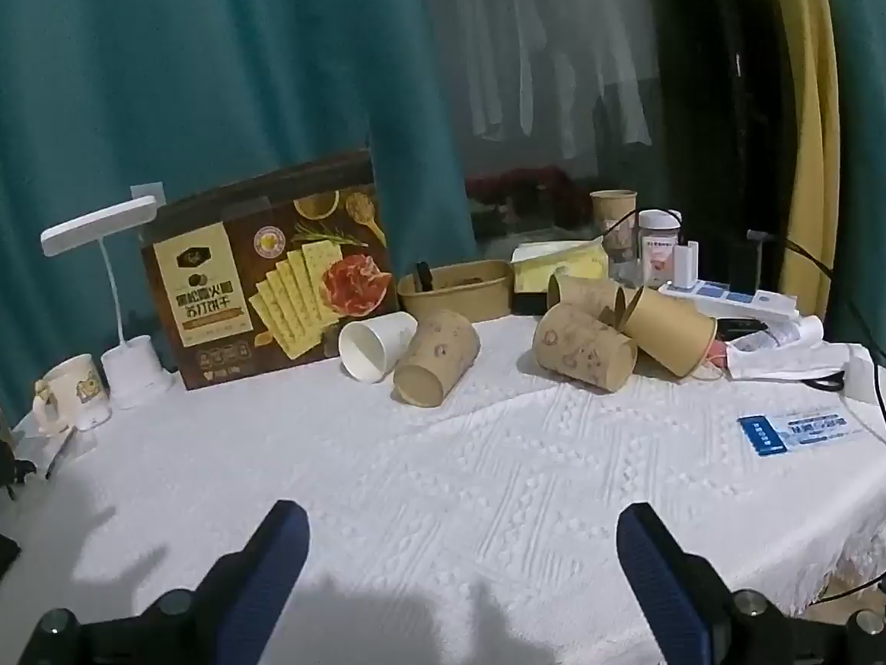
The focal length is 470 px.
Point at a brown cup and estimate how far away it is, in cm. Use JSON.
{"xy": [442, 352], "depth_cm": 45.4}
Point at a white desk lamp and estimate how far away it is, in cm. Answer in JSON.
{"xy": [133, 369], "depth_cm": 58.0}
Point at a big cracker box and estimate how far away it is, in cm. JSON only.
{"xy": [260, 269], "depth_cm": 54.3}
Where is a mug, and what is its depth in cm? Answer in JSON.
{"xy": [70, 389], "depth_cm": 51.5}
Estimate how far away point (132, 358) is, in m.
0.577
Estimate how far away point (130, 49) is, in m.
0.427
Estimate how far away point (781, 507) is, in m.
0.264
